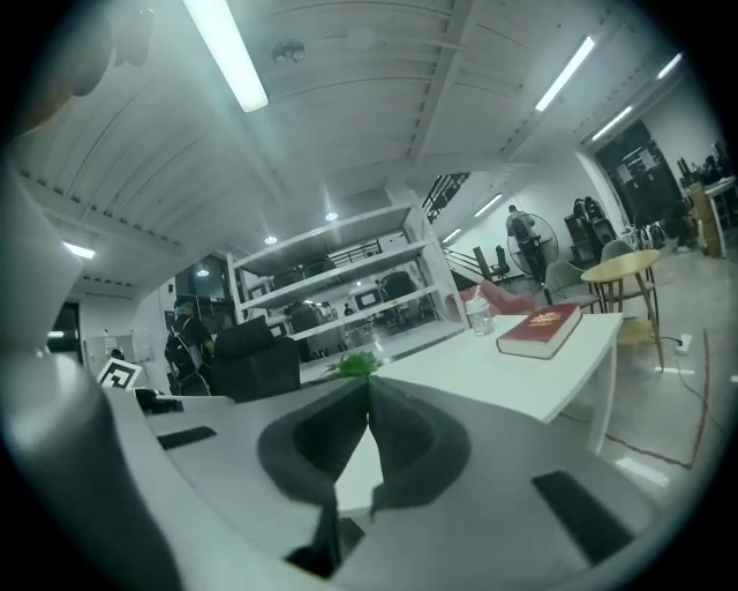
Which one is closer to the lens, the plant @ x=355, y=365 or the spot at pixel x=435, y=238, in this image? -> The plant @ x=355, y=365 is the nearer one.
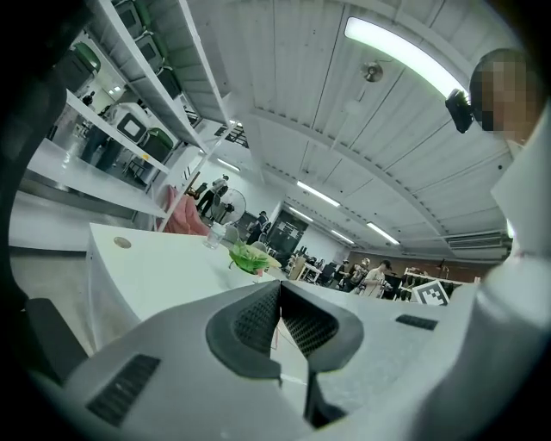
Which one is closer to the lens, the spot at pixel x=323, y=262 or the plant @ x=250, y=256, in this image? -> The plant @ x=250, y=256 is the nearer one.
